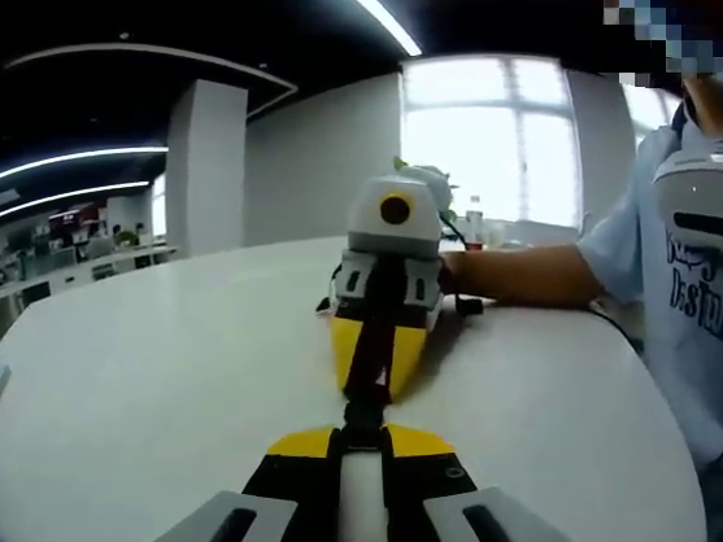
How far away does the spot at (x=484, y=329) sit from the point where this was shot? In centimeters, please. 23.0
Give me the depth of the spot at (x=339, y=314). In centimeters, please. 17.7
Camera distance of the spot at (x=387, y=444)? In centimeters, please. 8.5
Could you check if the spot at (x=143, y=183) is closer to the camera than 210 cm? (yes/no) no
